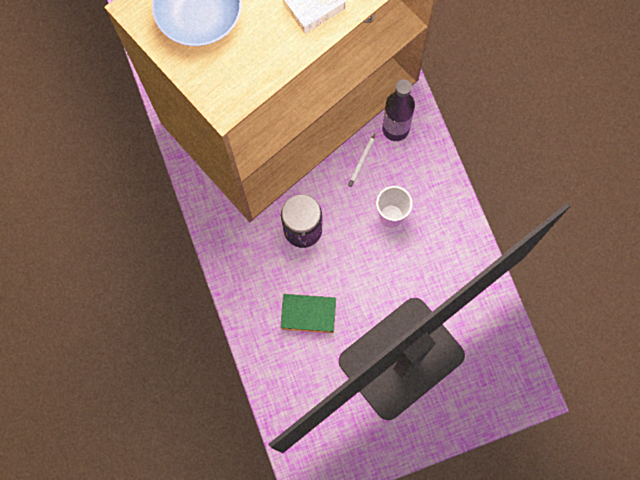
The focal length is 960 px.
Q1. At what distance from the camera does the cup at (393, 206) appear (meters)? No need to be exact.
A1. The depth is 2.0 meters.

Q2. What depth does the camera see pixel (189, 322) at (meters)? No need to be exact.
A2. Estimated at 2.8 meters.

Q3. Depth estimate for the bottle at (398, 112), please. I need it in meters. No need to be exact.
A3. About 1.9 meters.

